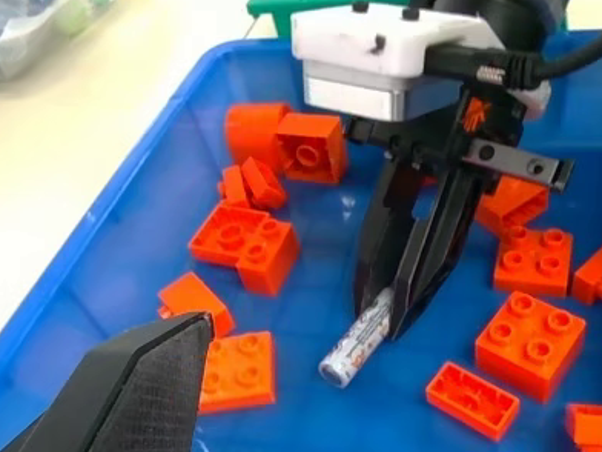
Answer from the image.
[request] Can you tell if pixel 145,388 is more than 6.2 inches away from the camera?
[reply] No
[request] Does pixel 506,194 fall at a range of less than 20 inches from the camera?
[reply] Yes
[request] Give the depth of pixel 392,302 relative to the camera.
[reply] 9.0 inches
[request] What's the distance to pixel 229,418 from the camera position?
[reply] 8.9 inches
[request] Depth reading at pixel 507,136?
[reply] 8.4 inches
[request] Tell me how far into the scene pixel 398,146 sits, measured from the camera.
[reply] 8.8 inches
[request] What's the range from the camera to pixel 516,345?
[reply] 8.1 inches
